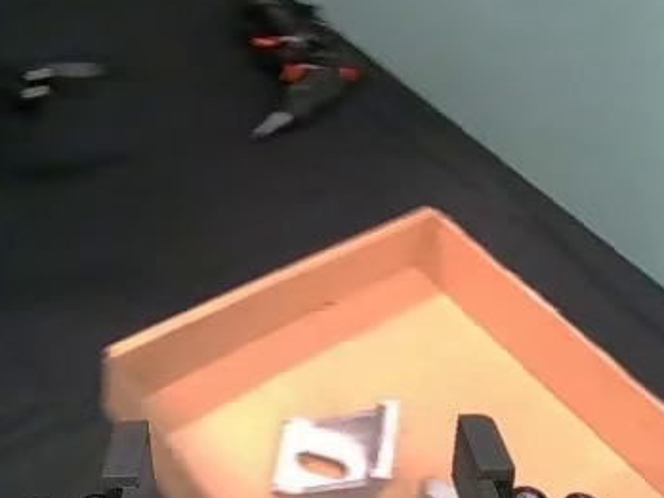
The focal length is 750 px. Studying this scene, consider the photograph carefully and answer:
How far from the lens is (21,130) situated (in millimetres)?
437

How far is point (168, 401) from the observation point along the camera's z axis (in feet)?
1.096

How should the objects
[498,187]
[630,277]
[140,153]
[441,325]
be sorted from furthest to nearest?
[498,187], [630,277], [140,153], [441,325]

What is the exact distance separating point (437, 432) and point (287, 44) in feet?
0.958

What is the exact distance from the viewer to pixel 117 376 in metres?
0.304

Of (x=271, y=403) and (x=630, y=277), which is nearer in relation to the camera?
(x=271, y=403)

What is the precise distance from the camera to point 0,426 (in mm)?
304

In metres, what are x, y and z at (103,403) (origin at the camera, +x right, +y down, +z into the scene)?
(-0.100, 0.068, 0.326)

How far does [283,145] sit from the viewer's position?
49.5cm

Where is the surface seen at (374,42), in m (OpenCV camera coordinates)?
(0.056, -0.273, 0.988)

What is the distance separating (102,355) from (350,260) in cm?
13.1

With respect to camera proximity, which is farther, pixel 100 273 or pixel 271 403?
pixel 100 273

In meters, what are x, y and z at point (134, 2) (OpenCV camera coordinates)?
(-0.159, -0.199, 0.580)

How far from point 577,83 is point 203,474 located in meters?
0.619

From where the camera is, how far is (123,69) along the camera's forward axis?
51.0cm

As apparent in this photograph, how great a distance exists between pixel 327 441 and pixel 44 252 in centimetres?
17.0

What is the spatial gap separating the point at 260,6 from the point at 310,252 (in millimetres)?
216

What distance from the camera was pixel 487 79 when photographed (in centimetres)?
87.0

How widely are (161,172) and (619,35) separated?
1.653ft

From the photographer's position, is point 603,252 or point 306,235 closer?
point 306,235

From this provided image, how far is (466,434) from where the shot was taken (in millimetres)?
162

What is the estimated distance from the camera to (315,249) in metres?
0.433

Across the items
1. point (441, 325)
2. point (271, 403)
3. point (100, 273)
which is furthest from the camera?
point (441, 325)
